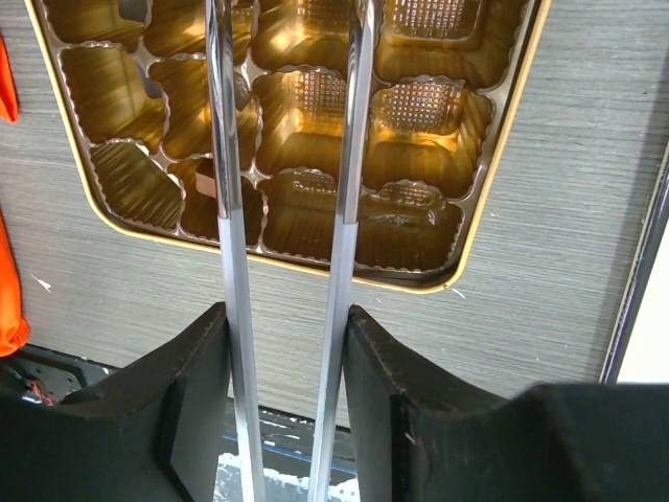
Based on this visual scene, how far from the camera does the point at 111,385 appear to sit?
0.08m

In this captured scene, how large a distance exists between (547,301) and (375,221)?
112mm

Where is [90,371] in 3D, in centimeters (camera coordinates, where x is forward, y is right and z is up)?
(44.0, -25.0, -12.4)

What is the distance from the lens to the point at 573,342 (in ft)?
0.91

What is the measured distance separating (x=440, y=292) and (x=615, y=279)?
88 mm

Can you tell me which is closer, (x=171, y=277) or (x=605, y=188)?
(x=605, y=188)

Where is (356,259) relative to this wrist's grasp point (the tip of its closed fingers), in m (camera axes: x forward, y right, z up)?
(0.061, 0.026, 0.016)

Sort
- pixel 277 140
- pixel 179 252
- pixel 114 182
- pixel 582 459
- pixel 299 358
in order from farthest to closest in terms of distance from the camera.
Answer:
pixel 299 358
pixel 179 252
pixel 114 182
pixel 277 140
pixel 582 459

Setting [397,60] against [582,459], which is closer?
[582,459]

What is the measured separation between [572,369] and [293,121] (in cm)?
22.8

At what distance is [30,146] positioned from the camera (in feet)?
0.91

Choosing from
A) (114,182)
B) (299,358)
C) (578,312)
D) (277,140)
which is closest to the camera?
(277,140)

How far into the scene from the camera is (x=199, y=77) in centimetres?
19.1

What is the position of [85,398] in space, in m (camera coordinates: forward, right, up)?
(0.067, -0.039, -0.023)

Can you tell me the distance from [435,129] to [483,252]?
0.08 metres

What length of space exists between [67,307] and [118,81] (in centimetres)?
26.5

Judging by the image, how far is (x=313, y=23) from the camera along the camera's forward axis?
0.19 metres

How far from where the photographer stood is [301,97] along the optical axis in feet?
0.67

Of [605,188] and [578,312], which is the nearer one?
[605,188]

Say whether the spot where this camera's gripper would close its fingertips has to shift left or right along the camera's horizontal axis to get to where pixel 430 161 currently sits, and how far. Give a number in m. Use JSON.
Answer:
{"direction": "right", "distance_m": 0.056}

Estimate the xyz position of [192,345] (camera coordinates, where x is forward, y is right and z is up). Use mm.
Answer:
(101, -32, -22)

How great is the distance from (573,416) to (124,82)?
217 mm

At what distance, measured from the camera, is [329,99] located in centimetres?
20.3

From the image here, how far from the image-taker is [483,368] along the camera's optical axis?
309mm

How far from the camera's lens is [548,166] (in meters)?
0.22

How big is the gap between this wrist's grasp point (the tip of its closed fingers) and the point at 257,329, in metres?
0.20

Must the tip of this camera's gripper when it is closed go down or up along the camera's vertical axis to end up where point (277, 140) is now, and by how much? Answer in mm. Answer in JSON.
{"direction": "up", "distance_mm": 69}
